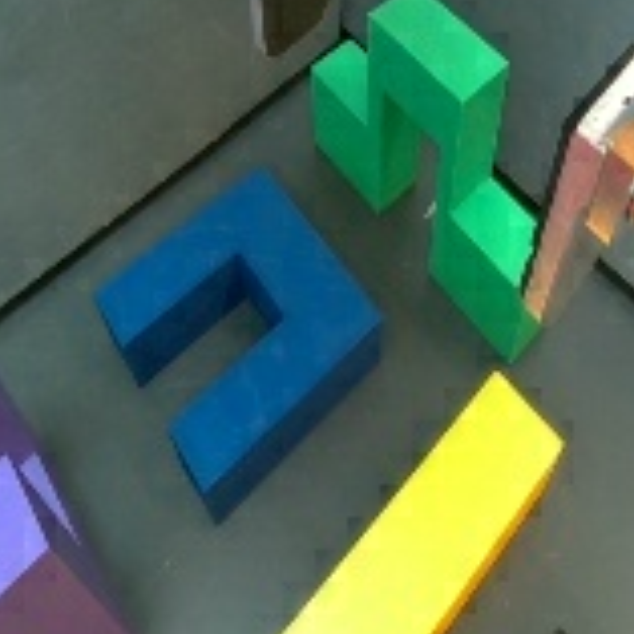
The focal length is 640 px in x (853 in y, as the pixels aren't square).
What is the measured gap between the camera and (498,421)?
0.265m

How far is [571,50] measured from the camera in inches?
13.15

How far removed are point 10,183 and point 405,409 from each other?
223mm

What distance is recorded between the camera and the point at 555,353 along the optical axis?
319mm

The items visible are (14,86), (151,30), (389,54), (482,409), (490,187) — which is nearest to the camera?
(482,409)

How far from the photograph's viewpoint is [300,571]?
0.924 ft

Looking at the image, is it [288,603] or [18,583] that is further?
[288,603]

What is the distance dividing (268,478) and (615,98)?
8.88 inches

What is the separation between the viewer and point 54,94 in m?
0.344

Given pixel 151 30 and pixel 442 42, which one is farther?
pixel 151 30

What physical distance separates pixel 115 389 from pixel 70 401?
0.021 m

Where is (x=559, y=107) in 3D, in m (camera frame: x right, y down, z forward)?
(0.138, -0.090, 0.346)

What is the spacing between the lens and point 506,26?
0.361 metres

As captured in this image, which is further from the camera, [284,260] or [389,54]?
[284,260]

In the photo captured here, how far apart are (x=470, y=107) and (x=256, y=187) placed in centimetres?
12.2

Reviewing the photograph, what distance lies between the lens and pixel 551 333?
12.78 inches

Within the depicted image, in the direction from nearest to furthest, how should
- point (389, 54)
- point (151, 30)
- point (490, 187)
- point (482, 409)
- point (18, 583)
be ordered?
point (18, 583), point (482, 409), point (389, 54), point (490, 187), point (151, 30)

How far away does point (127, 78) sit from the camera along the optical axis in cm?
36.0

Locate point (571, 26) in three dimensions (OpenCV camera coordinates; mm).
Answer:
(140, -120, 330)

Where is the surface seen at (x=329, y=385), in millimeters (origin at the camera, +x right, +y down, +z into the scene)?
(6, 24, 297)

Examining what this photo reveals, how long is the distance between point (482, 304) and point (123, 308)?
0.176m

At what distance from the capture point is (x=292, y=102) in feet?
1.343

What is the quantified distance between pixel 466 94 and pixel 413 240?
0.101 m
